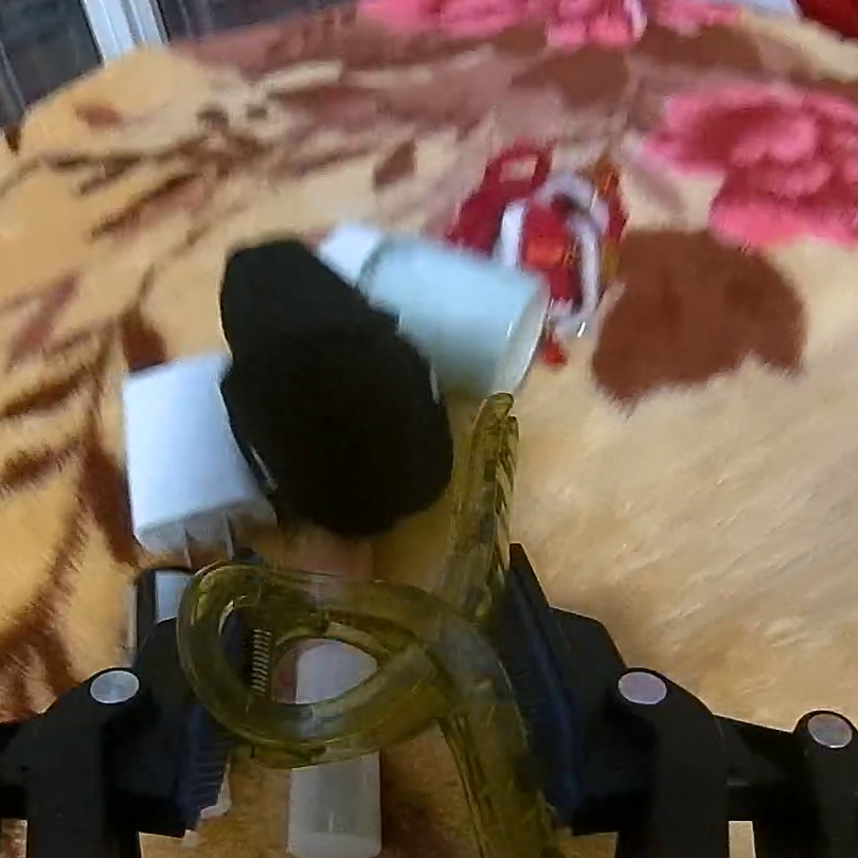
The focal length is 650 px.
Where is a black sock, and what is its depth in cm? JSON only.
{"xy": [331, 399], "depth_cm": 15.6}
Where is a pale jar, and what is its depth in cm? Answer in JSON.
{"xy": [457, 299], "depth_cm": 18.4}
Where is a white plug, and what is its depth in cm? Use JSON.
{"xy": [181, 451], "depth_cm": 17.7}
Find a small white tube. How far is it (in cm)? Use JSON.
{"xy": [335, 811], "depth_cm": 10.8}
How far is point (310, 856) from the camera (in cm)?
10.6
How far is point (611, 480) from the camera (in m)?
0.175
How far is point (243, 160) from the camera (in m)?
0.337
